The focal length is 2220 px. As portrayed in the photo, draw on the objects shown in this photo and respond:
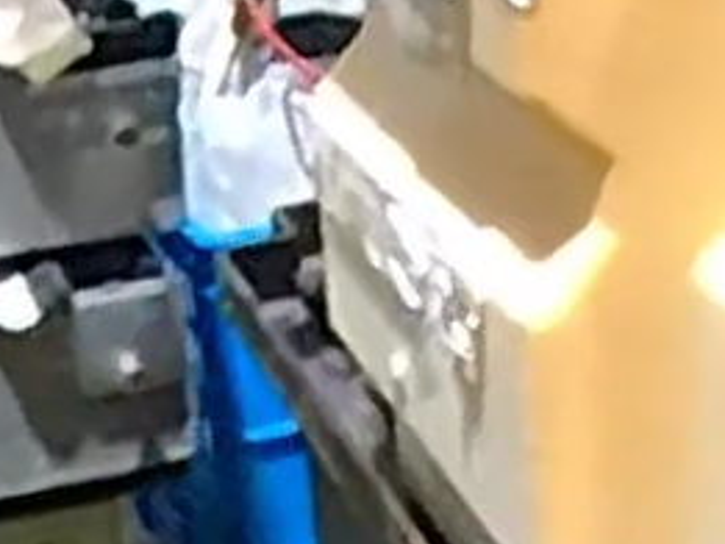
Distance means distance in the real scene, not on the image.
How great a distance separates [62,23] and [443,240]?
0.458 meters

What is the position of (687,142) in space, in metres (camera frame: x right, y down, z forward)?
(0.056, -0.022, 0.378)

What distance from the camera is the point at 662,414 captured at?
1.325 feet

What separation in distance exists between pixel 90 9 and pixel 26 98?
0.046m

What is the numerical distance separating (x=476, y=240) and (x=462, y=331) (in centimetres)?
2.2

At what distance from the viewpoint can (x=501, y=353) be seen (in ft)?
1.345

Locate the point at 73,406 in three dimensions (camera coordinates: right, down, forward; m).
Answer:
(-0.115, 0.054, 0.908)

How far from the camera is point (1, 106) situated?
34.30 inches

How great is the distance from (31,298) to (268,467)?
19.1 cm

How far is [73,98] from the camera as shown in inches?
34.32

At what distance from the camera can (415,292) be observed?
452 mm

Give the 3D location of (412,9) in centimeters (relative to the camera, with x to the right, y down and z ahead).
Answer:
(0.9, -4.9, 41.3)

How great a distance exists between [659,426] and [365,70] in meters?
0.119

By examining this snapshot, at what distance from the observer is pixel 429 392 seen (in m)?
0.459

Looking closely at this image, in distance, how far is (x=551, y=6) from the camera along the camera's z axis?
0.368 meters

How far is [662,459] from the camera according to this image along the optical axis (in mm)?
408

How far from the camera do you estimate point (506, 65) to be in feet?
1.232
